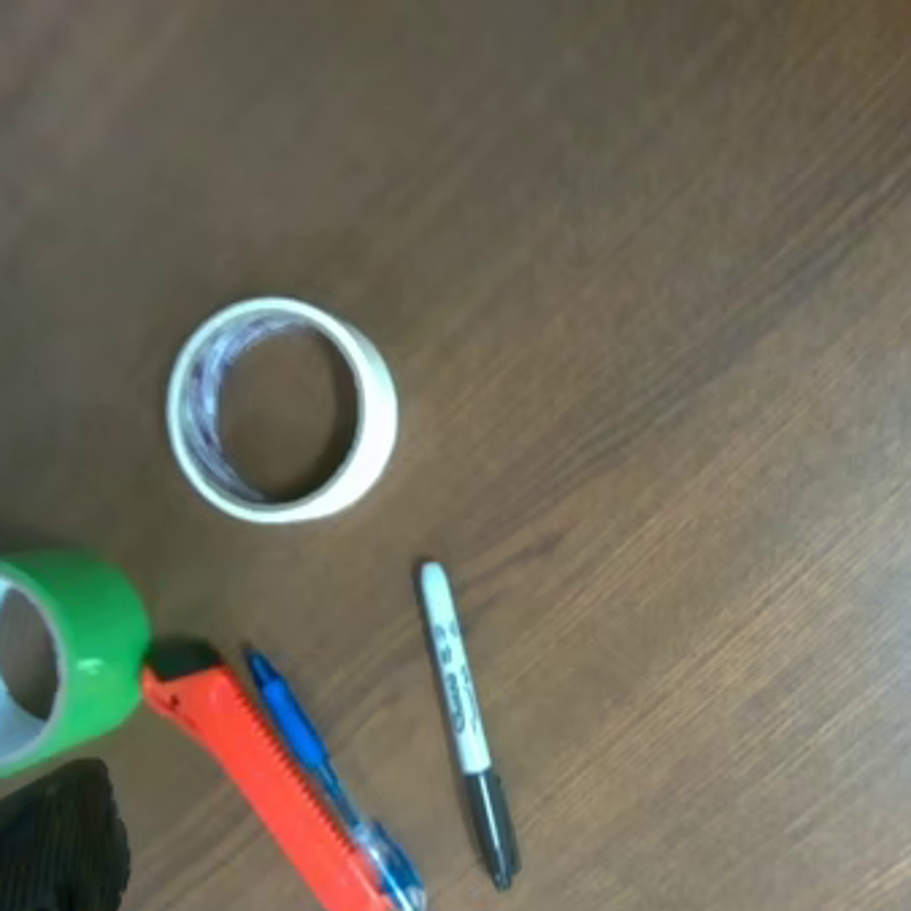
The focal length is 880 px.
Compared with panning right, does panning the camera left carry more or less chance of the white tape roll blocking the middle of the view?
A) more
B) less
=> A
Does a leftward nudge carry the white tape roll away from the centre or toward the centre of the image?
A) away from the centre
B) toward the centre
=> A
